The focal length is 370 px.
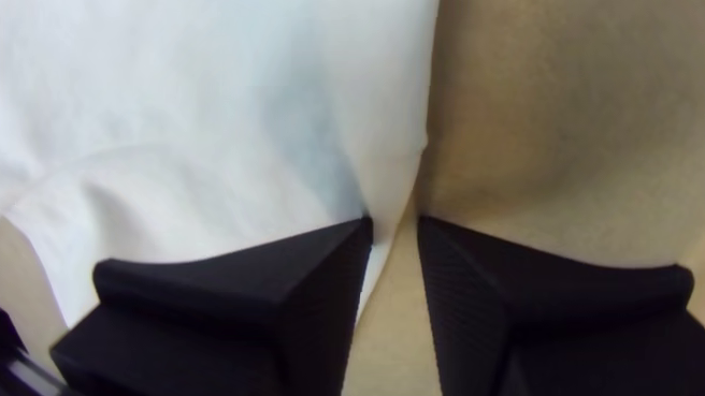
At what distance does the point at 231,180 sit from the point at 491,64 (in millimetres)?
90

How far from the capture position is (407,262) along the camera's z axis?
118 mm

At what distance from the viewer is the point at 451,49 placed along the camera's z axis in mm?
82

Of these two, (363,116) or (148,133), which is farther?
(148,133)

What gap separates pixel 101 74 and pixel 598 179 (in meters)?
0.173

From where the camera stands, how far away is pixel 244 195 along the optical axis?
0.403 ft

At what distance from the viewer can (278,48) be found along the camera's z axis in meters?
0.094

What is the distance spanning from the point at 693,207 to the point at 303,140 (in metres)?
0.146

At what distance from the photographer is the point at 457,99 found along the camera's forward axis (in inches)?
3.51

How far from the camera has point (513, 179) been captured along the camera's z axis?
99 millimetres

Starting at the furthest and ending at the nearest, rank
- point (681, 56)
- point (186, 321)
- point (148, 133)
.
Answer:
point (148, 133) → point (681, 56) → point (186, 321)

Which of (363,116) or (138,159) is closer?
(363,116)

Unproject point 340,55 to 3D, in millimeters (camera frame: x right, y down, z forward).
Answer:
(-4, -36, 90)

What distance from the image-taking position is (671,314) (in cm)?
3.7

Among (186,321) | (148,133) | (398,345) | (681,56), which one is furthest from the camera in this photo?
(398,345)

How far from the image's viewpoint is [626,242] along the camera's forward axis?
4.22 inches

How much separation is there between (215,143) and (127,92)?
40 mm

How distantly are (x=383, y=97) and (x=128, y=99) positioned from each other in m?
0.092

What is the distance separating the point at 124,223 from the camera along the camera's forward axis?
0.473 feet

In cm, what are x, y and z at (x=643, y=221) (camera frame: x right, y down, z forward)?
(10.2, 1.4, 10.2)

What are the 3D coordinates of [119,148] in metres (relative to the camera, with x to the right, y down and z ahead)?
(-0.093, -0.015, 0.126)

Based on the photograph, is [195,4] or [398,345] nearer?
[195,4]

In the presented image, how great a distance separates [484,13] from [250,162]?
82mm
